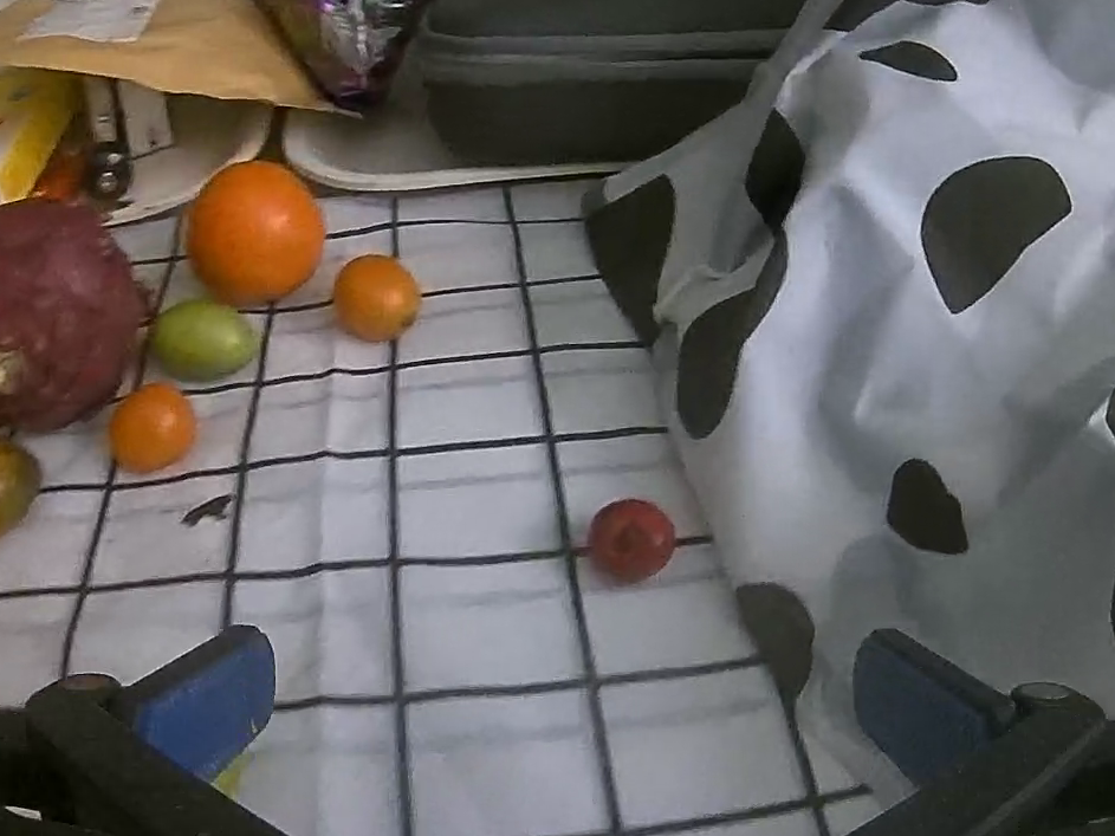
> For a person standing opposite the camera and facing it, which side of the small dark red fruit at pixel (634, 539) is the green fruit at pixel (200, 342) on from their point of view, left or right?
Right.
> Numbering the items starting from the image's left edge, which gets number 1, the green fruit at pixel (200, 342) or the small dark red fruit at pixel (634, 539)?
The green fruit.
